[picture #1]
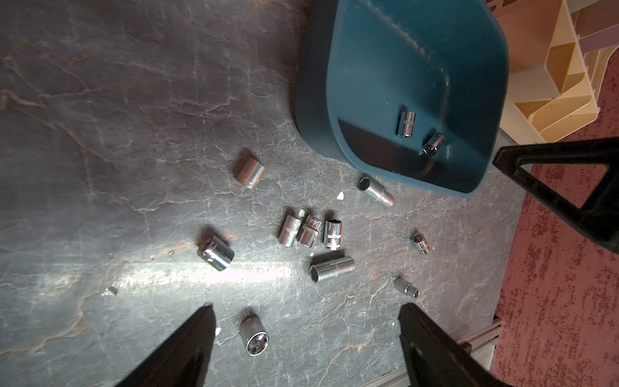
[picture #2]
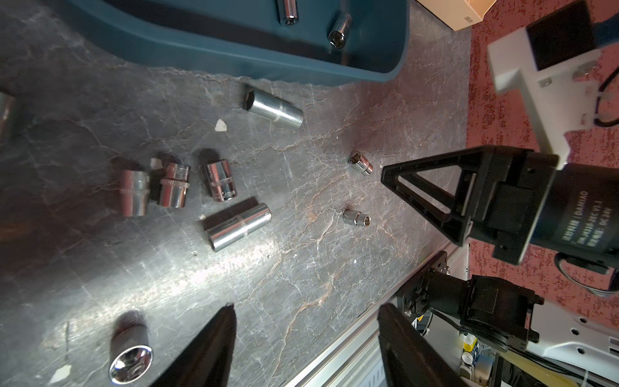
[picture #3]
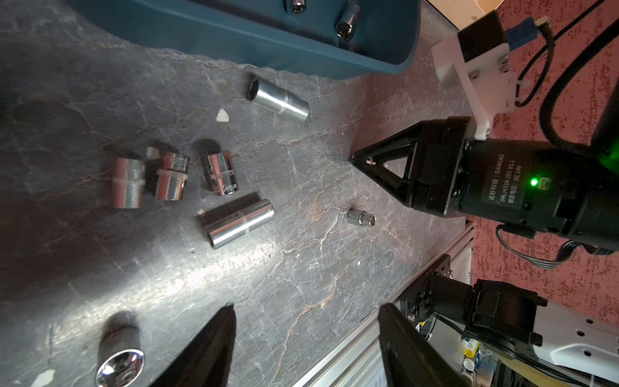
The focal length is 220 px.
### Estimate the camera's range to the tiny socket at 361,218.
23.5 cm

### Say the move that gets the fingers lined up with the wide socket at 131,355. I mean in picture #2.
9.8 cm to the left; 4.3 cm down

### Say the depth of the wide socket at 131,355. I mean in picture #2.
12.1 cm

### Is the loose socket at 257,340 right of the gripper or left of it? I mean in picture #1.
left

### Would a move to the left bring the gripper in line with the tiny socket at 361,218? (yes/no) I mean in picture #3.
no

